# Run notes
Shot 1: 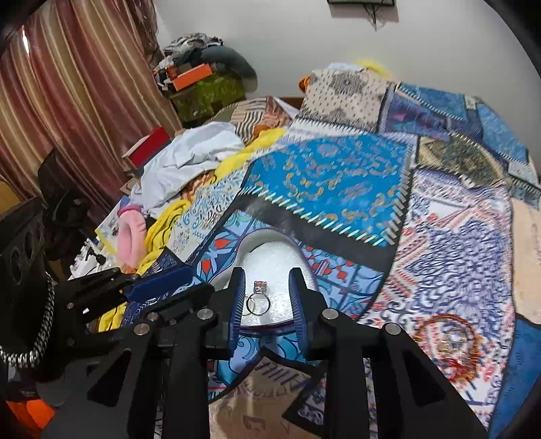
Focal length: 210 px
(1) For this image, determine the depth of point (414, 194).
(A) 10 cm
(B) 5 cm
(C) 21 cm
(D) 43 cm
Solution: C
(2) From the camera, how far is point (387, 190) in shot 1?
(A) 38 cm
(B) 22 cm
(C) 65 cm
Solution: B
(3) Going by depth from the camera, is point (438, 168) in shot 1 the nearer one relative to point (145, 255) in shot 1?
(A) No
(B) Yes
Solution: B
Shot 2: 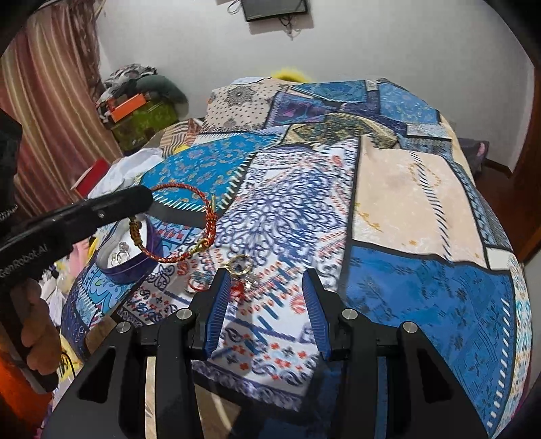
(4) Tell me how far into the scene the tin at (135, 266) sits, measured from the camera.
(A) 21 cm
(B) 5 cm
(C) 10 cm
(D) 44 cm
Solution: A
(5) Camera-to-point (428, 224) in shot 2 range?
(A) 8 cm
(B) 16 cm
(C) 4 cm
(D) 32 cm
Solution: B
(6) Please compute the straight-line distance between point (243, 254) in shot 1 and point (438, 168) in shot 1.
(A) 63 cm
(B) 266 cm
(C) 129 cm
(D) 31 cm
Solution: D
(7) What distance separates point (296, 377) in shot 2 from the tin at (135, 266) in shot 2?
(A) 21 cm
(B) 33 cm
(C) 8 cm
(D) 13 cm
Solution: A
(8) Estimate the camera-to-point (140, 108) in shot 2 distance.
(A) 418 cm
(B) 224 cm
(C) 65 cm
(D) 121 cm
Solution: D
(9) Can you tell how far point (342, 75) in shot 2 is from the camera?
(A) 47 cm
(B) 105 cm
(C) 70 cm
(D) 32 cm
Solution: B
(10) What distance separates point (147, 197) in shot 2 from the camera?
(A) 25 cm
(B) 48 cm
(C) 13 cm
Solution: C
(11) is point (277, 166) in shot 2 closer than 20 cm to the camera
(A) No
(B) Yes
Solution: A
